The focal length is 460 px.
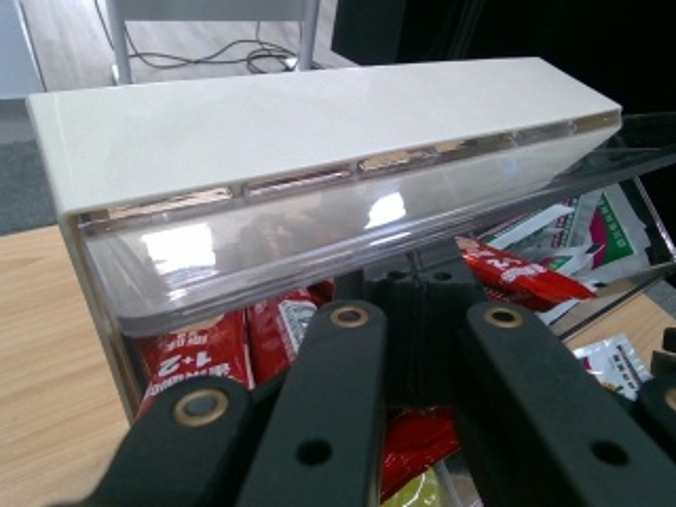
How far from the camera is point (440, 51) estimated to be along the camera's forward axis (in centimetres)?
155.4

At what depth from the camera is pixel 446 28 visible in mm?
1500

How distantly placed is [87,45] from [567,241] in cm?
229.7

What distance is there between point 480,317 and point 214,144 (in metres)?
0.11

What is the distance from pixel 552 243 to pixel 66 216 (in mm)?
196

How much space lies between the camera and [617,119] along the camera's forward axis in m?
0.24

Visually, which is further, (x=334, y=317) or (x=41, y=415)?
(x=41, y=415)

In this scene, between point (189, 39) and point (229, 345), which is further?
point (189, 39)

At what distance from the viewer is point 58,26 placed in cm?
206.8

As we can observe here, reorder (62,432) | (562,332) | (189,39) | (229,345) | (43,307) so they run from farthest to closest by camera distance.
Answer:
(189,39) > (43,307) > (62,432) > (562,332) > (229,345)

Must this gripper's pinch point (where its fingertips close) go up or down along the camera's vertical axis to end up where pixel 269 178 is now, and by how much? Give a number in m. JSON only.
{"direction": "up", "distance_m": 0.026}

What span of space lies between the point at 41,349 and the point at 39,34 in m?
2.15

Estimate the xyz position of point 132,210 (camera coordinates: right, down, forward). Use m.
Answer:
(-0.056, -0.012, 0.130)

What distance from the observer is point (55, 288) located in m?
0.40

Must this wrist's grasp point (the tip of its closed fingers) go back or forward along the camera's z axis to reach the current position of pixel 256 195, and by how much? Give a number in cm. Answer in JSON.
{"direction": "forward", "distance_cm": 3.7}

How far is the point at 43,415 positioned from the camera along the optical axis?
1.078 ft

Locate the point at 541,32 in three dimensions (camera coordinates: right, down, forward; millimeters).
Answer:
(562, -608, 1220)

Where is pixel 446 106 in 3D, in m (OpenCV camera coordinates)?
(0.049, -0.066, 0.203)

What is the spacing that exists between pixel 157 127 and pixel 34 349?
11.45 inches

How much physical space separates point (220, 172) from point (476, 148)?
111mm

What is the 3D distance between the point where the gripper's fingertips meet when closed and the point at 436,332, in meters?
0.03

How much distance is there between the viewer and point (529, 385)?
5.9 centimetres

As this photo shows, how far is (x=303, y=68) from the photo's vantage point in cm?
214.9

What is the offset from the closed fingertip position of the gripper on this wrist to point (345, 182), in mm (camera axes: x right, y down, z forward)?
(-15, -27, 54)

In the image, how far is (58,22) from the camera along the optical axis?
6.885ft

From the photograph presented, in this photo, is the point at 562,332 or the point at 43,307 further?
the point at 43,307

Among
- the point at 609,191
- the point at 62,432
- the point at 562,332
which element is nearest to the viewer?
the point at 562,332
